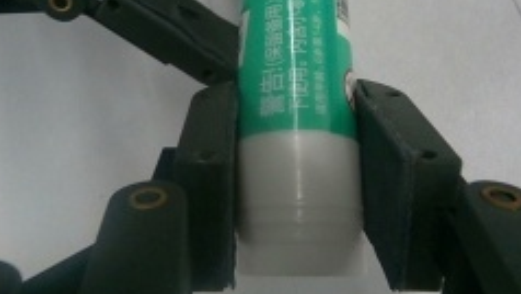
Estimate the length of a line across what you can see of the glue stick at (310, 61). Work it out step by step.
Actual span ≈ 1.9 cm
Endpoints: (239, 61), (351, 61)
Span in pixels = 351 − 239 = 112 px
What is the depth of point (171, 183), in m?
0.069
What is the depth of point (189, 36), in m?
0.108
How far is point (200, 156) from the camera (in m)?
0.070
